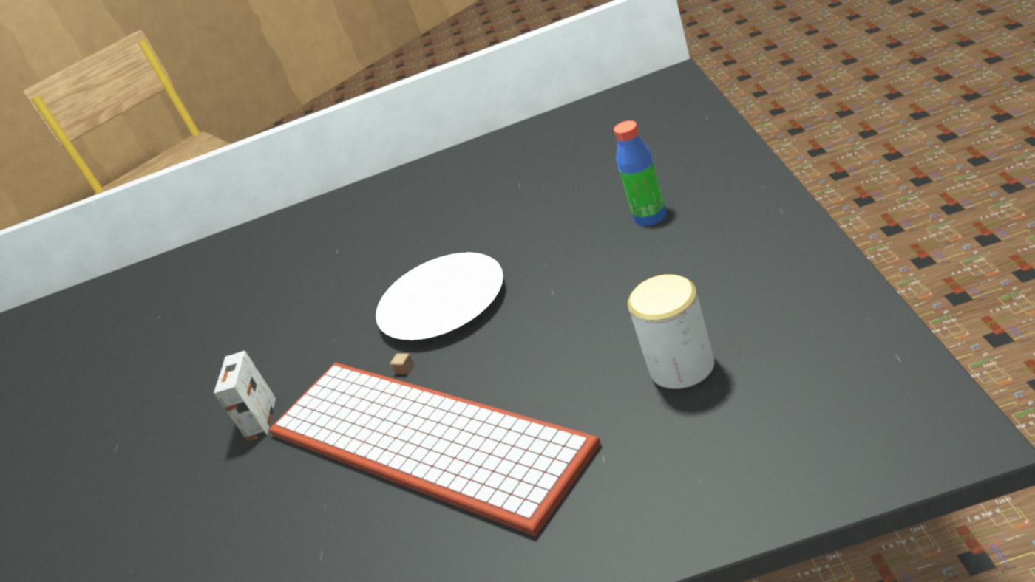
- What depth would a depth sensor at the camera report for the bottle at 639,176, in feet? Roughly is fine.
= 4
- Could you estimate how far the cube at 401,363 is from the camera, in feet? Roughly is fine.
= 4
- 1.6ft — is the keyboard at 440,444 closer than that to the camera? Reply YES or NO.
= NO.
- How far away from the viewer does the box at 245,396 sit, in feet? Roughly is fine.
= 4
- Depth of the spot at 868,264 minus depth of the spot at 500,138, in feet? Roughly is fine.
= -2
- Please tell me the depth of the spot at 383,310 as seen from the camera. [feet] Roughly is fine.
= 4
